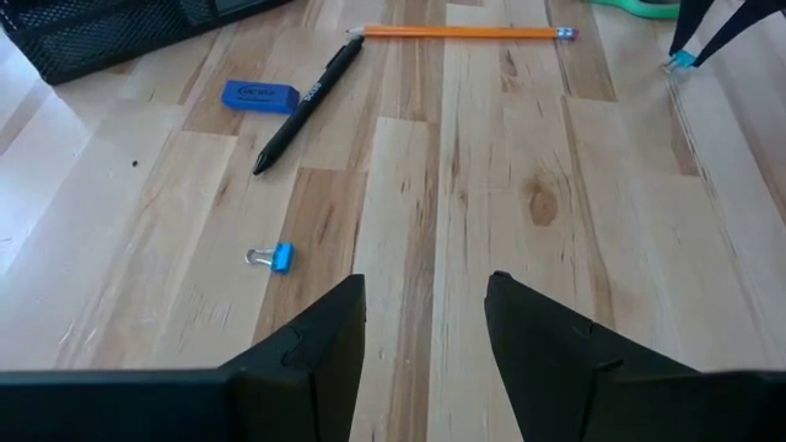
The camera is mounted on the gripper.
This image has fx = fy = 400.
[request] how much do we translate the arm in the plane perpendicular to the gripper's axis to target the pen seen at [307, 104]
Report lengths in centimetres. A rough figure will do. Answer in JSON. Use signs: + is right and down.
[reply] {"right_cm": -7, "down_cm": -4}
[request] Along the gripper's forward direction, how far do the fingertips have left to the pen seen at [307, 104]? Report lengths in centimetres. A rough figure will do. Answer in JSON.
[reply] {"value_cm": 18}
